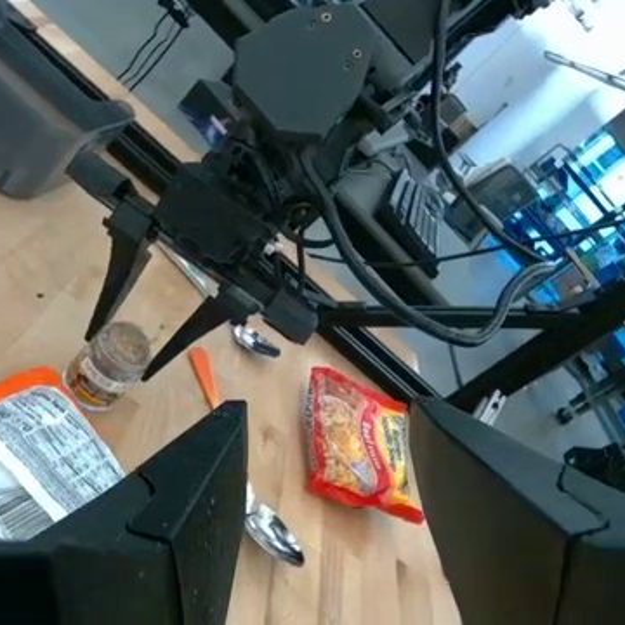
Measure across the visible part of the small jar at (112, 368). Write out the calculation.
True size: about 3.8 cm
Edges: (88, 344), (131, 387)
Apparent size = sqrt((131 - 88)^2 + (387 - 344)^2) = 61 px
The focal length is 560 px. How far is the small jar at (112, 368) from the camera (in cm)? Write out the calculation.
Depth = focal length * true size / apparent size = 560 * 3.8 / 61 = 34.9 cm
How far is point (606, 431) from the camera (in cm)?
428.1
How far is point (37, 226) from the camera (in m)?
0.450
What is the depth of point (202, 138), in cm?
322.1
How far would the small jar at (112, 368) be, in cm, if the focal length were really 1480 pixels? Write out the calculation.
Depth = focal length * true size / apparent size = 1480 * 3.8 / 61 = 92.2 cm
